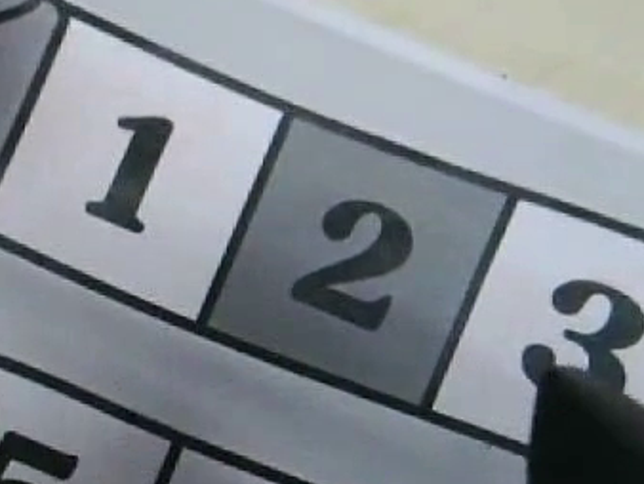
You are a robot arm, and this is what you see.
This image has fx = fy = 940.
How far from the camera would you say the point at (197, 376) is, in centimetres?
Answer: 18.0 cm
Tell me the distance between the camera and the point at (328, 414). Measure in centimetres.
Answer: 18.2 cm
camera to the point at (561, 401) distance pls
Measure in centimetres.
Answer: 11.0 cm
What's the 3D distance the point at (561, 401) to the point at (418, 195), in centimetres?
Answer: 7.9 cm
